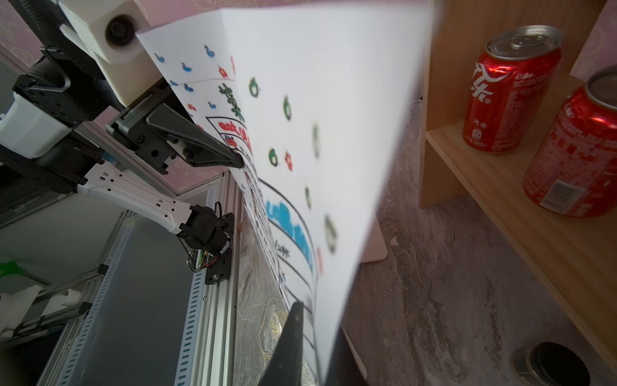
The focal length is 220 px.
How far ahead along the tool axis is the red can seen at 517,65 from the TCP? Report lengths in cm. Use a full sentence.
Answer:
In the pointing direction, the distance still to close between the jaws and the red can seen at 517,65 is 16.5 centimeters.
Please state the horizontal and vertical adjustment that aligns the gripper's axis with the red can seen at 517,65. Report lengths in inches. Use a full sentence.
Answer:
Move the gripper 7.5 inches to the right and 3.7 inches up.
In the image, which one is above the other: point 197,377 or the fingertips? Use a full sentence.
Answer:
In the image, the fingertips are above point 197,377.
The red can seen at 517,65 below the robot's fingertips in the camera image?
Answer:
No.
